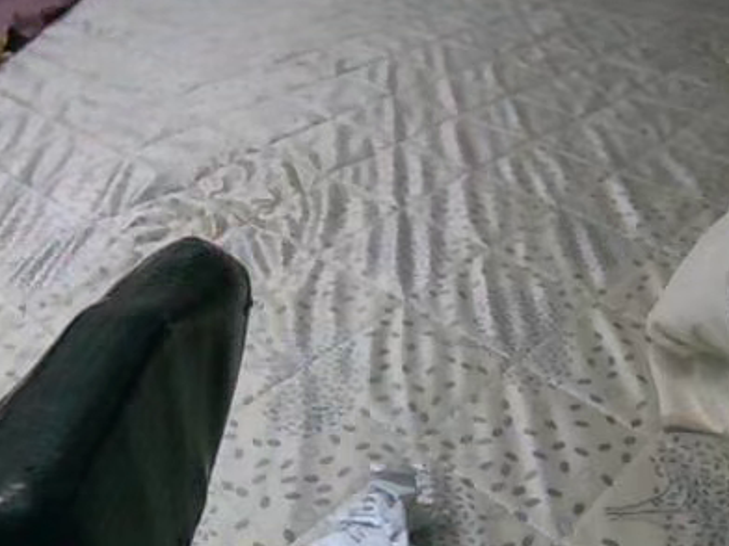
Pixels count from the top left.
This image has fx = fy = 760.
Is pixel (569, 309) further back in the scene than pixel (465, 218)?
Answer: No
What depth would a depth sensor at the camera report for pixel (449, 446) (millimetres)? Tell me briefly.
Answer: 441 millimetres, roughly.
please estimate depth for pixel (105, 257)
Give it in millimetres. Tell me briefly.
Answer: That's 626 millimetres.
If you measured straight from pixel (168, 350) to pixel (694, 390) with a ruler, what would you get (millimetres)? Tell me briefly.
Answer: Roughly 439 millimetres in a straight line.
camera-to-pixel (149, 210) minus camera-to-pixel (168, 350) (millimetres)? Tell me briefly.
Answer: Pixel (149, 210) is 607 millimetres farther back.
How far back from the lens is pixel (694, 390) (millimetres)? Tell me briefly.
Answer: Depth: 450 millimetres.
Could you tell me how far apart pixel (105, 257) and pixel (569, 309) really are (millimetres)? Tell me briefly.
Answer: About 366 millimetres.
